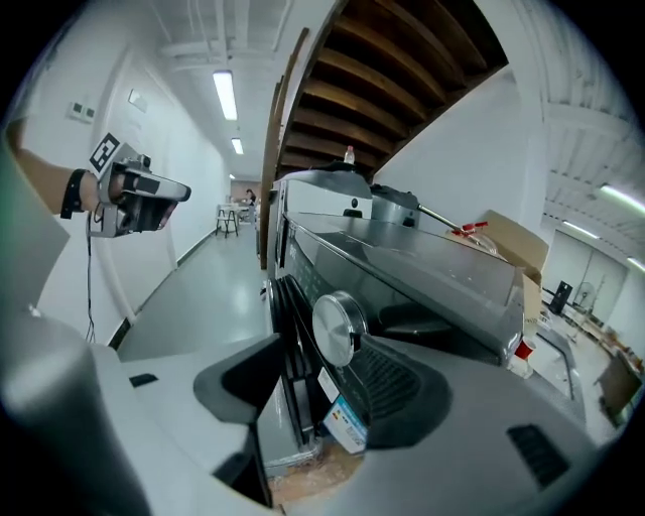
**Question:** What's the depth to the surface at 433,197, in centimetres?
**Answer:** 116.1 cm

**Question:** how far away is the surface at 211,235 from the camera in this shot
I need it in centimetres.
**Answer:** 294.3 cm

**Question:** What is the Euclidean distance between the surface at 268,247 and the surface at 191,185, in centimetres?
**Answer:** 223.1 cm

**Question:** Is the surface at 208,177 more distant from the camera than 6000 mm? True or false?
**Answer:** false

